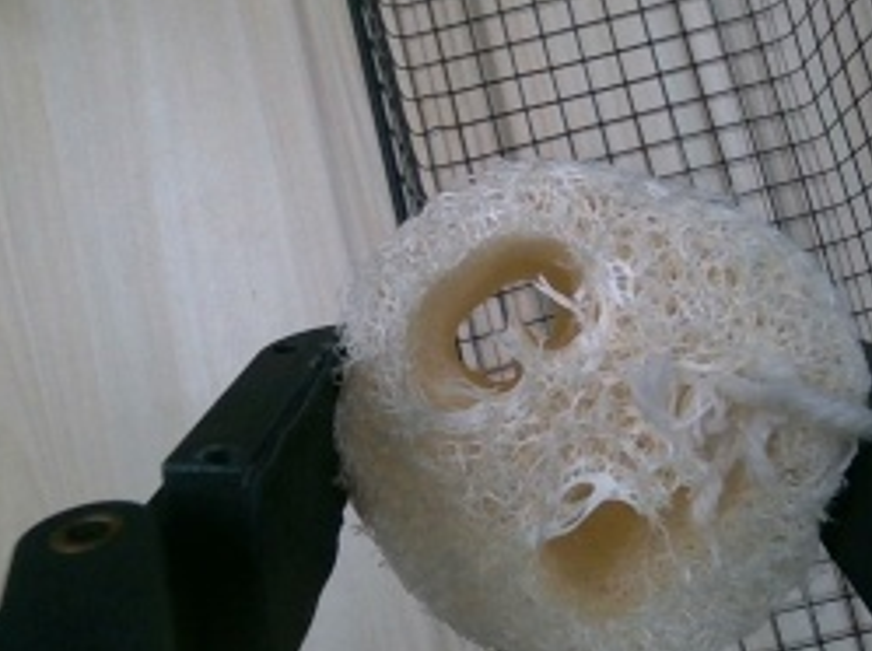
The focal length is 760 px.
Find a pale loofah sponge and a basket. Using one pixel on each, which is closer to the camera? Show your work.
Pale loofah sponge: at (590, 495), depth ≈ 8.2 cm
Basket: at (684, 40), depth ≈ 28.2 cm
Compare the depths: 8.2 < 28.2
Closer: pale loofah sponge
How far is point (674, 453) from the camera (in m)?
0.079
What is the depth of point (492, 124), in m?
0.283
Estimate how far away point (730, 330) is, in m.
0.079
